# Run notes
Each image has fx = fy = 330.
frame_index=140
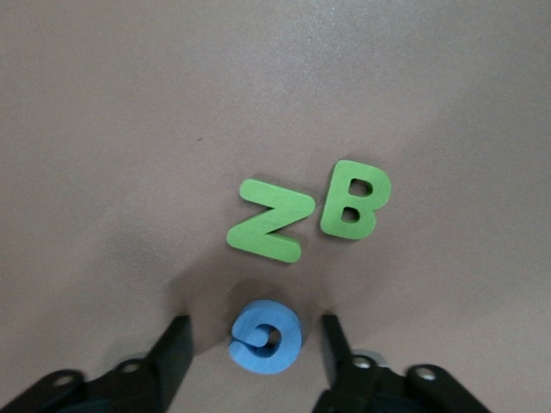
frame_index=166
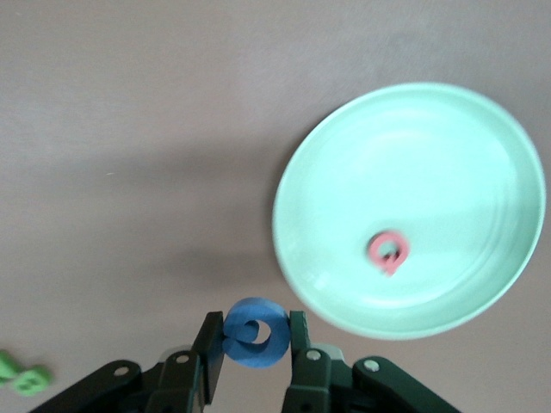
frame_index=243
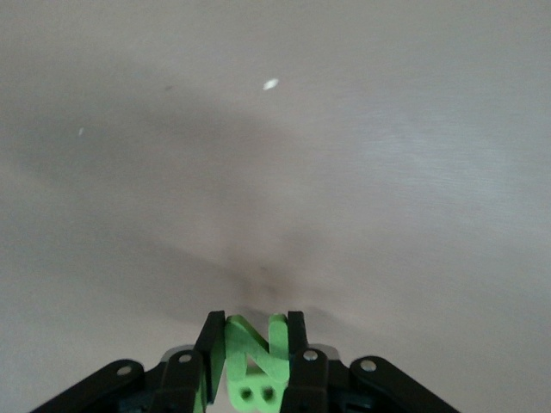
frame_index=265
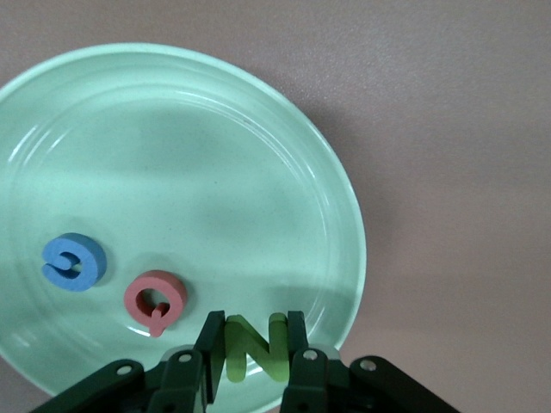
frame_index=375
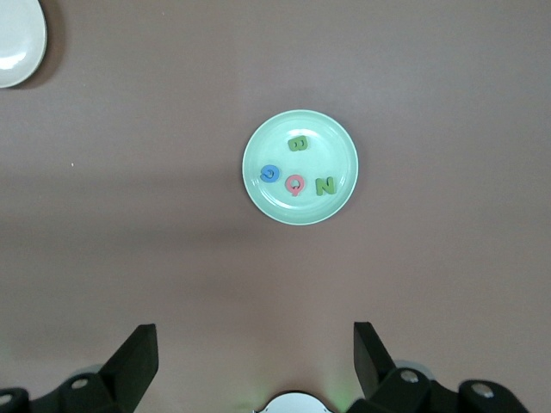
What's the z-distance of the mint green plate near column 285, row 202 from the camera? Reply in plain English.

That's 604 mm.

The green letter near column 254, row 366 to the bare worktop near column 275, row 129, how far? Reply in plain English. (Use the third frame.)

It comes to 124 mm.

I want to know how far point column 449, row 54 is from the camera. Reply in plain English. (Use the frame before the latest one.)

About 149 mm from the camera.

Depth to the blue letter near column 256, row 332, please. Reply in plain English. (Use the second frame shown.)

Roughly 150 mm from the viewpoint.

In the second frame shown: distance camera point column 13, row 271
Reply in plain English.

Close to 299 mm.

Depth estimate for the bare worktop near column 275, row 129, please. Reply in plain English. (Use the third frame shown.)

That's 158 mm.

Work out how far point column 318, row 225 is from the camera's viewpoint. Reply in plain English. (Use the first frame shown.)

145 mm or so.

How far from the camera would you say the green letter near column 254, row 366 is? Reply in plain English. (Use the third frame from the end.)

178 mm or so.

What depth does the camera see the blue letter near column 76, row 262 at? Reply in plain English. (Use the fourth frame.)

It's about 177 mm away.

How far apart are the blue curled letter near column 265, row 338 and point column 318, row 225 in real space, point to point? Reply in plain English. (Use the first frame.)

~53 mm

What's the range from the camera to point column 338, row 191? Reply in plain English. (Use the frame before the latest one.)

It's about 153 mm away.

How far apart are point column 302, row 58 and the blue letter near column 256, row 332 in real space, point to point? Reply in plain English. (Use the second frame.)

I'd say 192 mm.

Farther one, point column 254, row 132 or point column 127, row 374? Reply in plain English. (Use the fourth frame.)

I think point column 254, row 132.

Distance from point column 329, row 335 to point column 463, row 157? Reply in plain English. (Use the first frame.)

Roughly 94 mm.

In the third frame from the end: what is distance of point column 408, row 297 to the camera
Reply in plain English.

It's 173 mm away.

